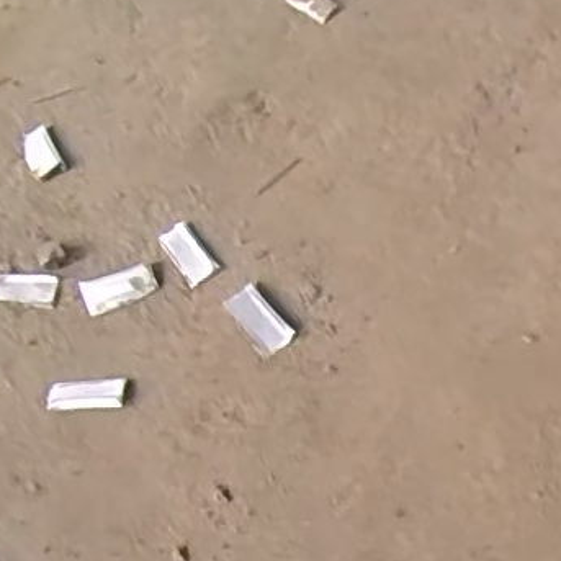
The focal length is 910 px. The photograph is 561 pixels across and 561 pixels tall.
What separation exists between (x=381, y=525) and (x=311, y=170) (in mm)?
235

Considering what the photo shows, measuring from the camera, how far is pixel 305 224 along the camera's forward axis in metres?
0.555

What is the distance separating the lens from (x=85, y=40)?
68.6cm

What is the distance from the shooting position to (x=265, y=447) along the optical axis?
47.9cm

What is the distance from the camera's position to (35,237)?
583 millimetres

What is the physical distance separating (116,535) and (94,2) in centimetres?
41.3

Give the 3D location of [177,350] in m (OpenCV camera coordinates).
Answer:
(-0.057, 0.041, 0.526)

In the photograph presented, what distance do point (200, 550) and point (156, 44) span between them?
369 millimetres

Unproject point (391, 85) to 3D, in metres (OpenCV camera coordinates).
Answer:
(0.074, -0.126, 0.607)

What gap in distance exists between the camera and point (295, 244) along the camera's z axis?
1.797ft

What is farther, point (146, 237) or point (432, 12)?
point (432, 12)

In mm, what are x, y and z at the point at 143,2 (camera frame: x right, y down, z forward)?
(-95, -196, 697)

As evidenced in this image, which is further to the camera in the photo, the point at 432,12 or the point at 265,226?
the point at 432,12

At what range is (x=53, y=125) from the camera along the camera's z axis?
2.085ft

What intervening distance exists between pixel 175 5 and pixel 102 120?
0.116m

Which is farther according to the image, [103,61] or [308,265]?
[103,61]

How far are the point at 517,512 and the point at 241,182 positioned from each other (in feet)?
0.881

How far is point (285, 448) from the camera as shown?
0.478m

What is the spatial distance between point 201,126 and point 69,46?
0.134 m

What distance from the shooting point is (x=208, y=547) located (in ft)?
1.476

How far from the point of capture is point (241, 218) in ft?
1.854
